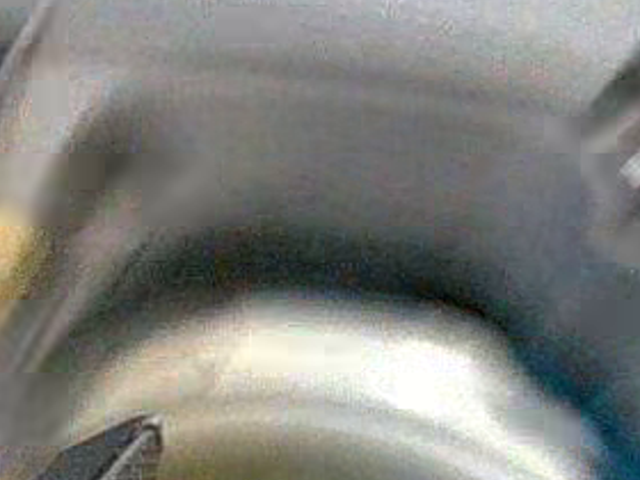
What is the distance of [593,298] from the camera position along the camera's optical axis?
396 millimetres

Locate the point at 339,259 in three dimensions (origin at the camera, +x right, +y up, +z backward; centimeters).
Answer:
(0.9, -0.9, -42.7)

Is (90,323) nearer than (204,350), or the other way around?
(90,323)

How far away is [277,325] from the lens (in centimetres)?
43.0

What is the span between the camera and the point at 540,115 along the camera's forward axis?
1.289 feet

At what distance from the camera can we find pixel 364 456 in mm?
457

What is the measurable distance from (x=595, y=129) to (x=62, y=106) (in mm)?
222

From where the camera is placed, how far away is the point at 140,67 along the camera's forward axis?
0.312 m

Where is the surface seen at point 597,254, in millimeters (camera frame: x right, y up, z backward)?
(119, -7, -391)

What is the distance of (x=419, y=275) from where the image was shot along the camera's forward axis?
0.437m

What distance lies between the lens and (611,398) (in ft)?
1.296

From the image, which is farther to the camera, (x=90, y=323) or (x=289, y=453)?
(x=289, y=453)

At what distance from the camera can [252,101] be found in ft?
1.164

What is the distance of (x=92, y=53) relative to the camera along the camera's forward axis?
0.951 ft

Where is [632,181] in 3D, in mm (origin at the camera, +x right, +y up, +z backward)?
(129, 24, -380)

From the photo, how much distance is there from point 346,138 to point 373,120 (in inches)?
0.53

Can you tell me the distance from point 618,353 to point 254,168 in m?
0.173

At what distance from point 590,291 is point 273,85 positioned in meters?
0.162

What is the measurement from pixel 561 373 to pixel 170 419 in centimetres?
17.6

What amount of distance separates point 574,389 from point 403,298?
91 millimetres
